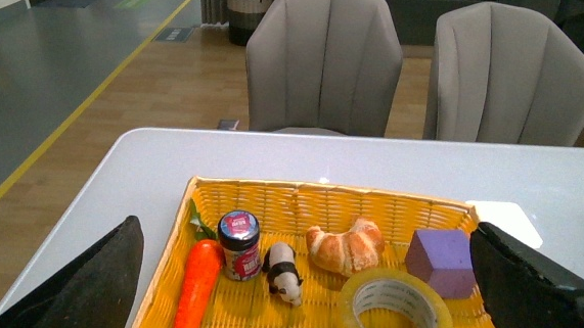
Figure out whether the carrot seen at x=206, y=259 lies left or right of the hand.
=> left
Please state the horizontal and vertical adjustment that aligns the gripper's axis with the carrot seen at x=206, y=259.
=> left by 3.0 in, down by 10.9 in
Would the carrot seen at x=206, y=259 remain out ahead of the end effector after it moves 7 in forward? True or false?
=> true
